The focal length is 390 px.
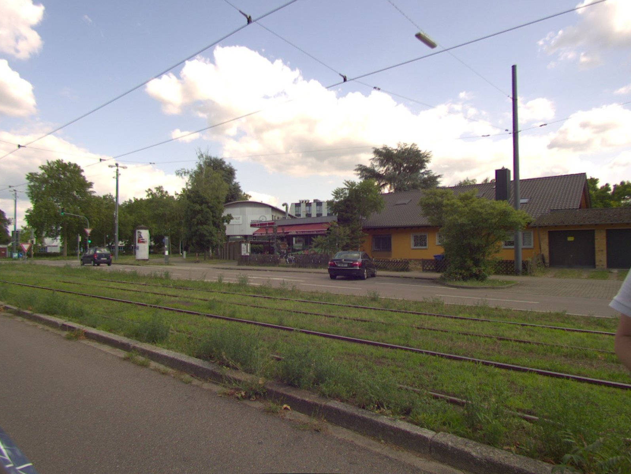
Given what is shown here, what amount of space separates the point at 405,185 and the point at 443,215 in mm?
38482

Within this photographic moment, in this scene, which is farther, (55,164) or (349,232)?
(55,164)

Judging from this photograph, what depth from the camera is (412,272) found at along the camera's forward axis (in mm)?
25414

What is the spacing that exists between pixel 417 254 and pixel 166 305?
86.6ft

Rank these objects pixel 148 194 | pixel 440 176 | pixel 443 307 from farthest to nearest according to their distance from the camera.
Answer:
pixel 148 194, pixel 440 176, pixel 443 307

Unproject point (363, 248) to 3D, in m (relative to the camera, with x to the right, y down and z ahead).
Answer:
(4.40, 1.01, 36.66)

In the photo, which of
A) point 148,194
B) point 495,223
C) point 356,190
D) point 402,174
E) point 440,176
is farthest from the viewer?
point 148,194

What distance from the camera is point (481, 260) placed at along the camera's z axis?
18.2 meters

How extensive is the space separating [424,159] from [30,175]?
6988 centimetres

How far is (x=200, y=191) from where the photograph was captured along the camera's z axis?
4652 centimetres

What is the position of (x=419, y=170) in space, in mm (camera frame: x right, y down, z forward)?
(16505, -10374, 63231)

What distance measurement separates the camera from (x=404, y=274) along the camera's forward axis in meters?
24.4

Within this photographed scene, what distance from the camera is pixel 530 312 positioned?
8.50 m

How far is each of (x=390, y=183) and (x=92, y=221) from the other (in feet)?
186

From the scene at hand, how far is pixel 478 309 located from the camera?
9047 millimetres

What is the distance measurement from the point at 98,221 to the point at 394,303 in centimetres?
8000

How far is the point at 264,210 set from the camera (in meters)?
69.1

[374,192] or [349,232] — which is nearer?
[349,232]

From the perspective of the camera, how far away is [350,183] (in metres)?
34.2

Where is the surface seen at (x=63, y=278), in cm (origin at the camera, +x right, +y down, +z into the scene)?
(-1348, 214, 2066)

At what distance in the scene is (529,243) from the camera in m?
28.4

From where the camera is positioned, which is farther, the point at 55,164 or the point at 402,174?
the point at 55,164

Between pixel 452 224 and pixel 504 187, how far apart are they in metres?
17.1
